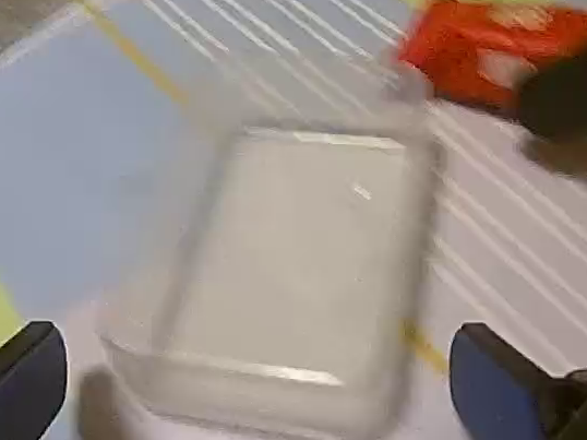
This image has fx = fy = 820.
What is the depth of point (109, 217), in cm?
20.7
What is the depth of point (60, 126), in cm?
23.0
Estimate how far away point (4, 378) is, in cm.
11.6
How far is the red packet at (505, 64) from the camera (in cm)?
21.7
